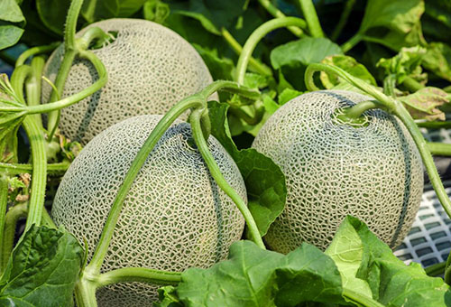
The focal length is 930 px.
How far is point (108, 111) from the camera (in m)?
0.797
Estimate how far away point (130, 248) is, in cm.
67.5
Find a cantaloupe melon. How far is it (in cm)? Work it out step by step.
Position in the image: (131, 77)
Endpoints: (44, 102), (194, 50)
Size in the image = √((194 − 44)² + (102 − 50)²) = 159 px
Actual size ≈ 13.8 cm
Depth = focal length × actual size ÷ size in the image = 930 × 13.8 ÷ 159 = 80.7 cm
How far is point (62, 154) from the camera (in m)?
0.807
